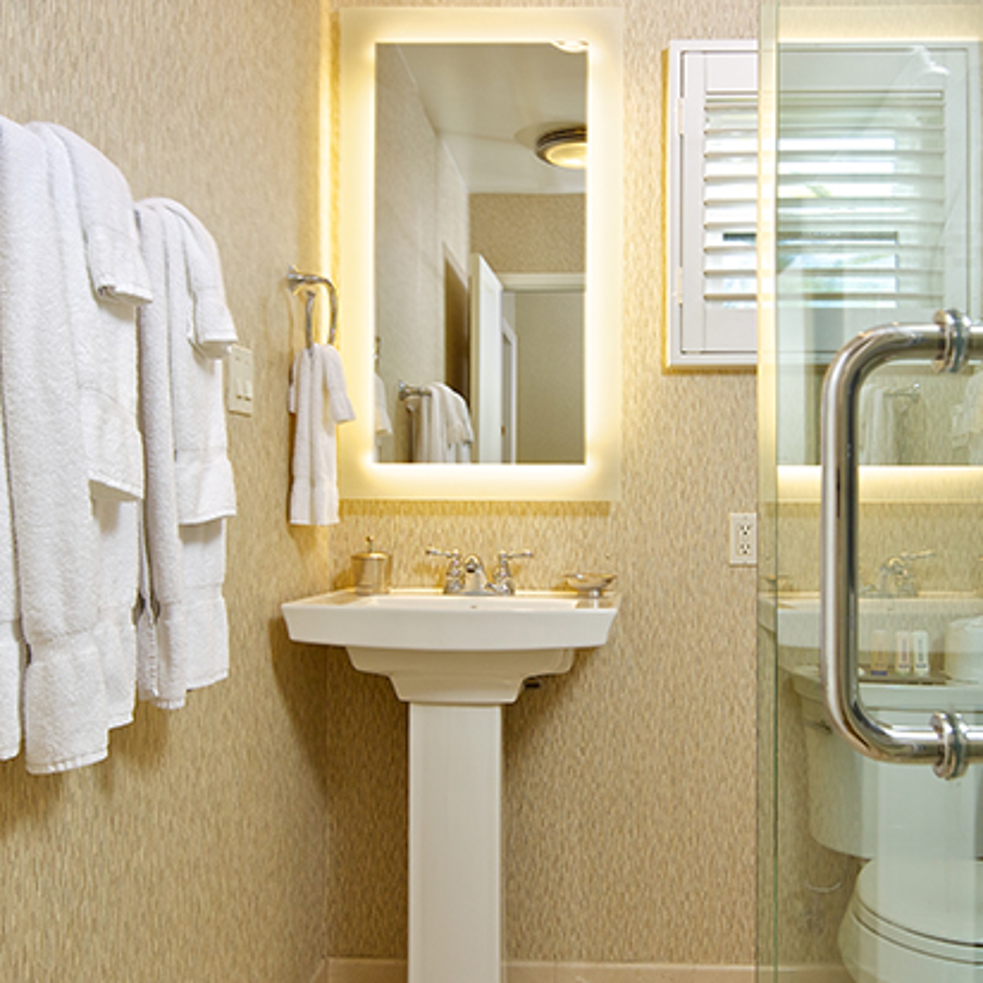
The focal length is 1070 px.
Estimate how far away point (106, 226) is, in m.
1.114
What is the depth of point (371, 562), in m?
2.354
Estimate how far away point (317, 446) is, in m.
2.113
